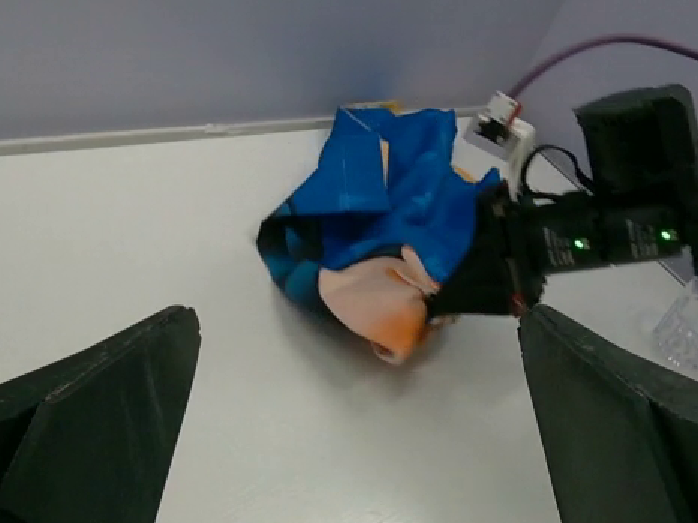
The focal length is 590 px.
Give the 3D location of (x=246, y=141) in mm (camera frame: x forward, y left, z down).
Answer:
(730, 126, -148)

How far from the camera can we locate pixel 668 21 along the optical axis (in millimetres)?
772

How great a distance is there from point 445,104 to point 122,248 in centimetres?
58.5

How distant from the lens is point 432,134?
73.1 cm

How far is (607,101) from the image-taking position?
38.3cm

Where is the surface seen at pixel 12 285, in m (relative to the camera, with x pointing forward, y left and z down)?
(0.497, 0.277, 0.020)

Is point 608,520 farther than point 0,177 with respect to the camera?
No

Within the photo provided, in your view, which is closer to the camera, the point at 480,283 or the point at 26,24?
the point at 480,283

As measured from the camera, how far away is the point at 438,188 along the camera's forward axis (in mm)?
682

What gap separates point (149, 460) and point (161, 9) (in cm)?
59.0

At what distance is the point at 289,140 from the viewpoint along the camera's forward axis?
2.477ft

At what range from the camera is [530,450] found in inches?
20.32

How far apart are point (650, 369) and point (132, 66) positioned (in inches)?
25.70

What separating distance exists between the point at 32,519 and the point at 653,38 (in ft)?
3.032

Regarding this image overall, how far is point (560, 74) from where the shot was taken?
0.933 meters

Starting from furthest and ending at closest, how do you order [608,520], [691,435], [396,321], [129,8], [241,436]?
[129,8] > [396,321] > [241,436] > [608,520] > [691,435]

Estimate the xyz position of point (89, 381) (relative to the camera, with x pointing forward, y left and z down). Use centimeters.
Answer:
(9.8, 4.2, 2.0)

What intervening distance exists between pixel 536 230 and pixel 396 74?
488mm

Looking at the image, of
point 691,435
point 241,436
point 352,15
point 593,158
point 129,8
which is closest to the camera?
point 691,435

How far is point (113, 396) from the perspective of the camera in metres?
0.106

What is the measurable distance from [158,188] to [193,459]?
30.6 cm

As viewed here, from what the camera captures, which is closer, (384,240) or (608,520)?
(608,520)

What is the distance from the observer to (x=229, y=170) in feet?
2.228
